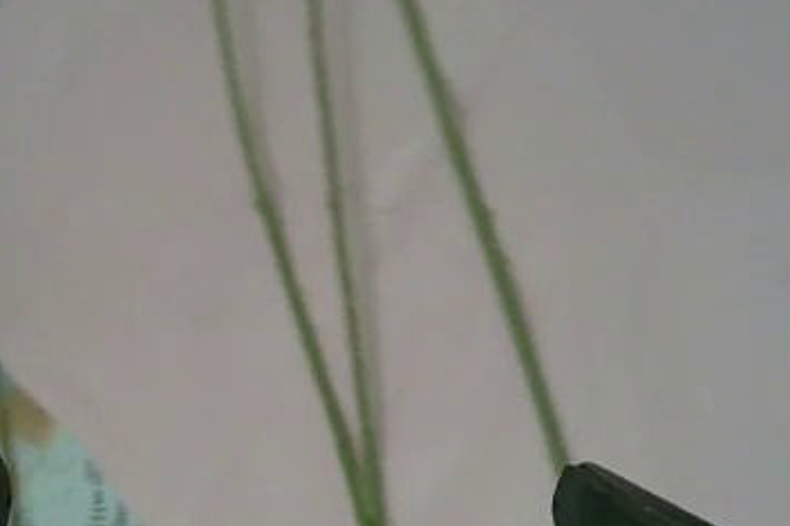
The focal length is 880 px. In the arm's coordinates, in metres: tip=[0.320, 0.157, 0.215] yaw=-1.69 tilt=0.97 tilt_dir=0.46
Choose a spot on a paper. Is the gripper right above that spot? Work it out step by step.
Paper: pixel (719, 45)
Spot straight below the gripper: (645, 372)
Error right in the picture ≈ 0.019 m
Error up in the picture ≈ 0.108 m
Picture right, in the arm's axes = (cos(yaw), sin(yaw)) = (cos(-1.69), sin(-1.69)) = (-0.119, -0.993)
Picture up, in the arm's axes = (-sin(yaw), cos(yaw)) = (0.993, -0.119)
Move = error right × picture right + error up × picture up = 0.019 × (-0.119, -0.993) + 0.108 × (0.993, -0.119) = (0.105, -0.032) m
New position = tip + move = (0.320, 0.157) + (0.105, -0.032) = (0.425, 0.125) m
Length of the move = √(0.105² + (-0.032)²) = 0.110 m
Lined up (within 0.02 m)? 0.110 ≥ 0.02, so no
